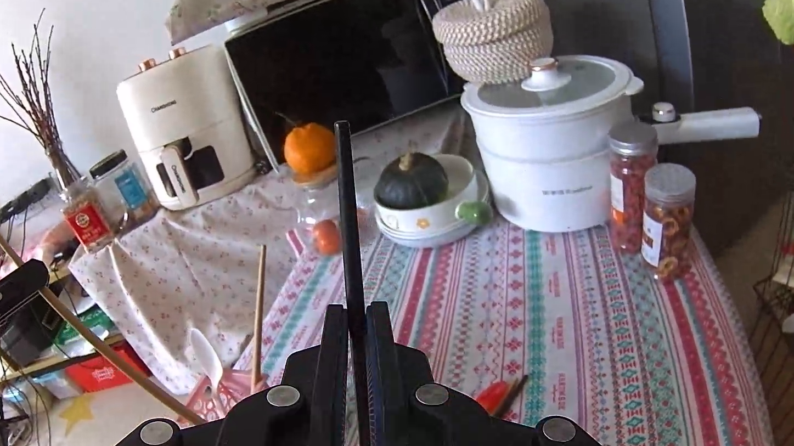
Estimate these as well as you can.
the depth move for the red spoon seen at [490, 395] to reach the dark squash, relative to the camera, is farther
If the red spoon seen at [490, 395] were picked up and set down at the pink basket seen at [221, 395], it would have traveled across the image to the left.
toward the white spoon seen at [204, 351], the camera-relative depth direction for the dark squash: closer
Relative to the dark squash, the pink basket seen at [221, 395] in camera depth is closer.
In the frame, the dark squash relative to the pink basket seen at [221, 395] is on the right.
To place the white spoon seen at [204, 351] at the red spoon seen at [490, 395], the robot would have to move it horizontally to the right in the image.
Left/right direction to push the pink basket seen at [221, 395] to the white pot seen at [547, 165]: right.
The vertical direction in the picture that takes the red spoon seen at [490, 395] to the white pot seen at [547, 165] is up.
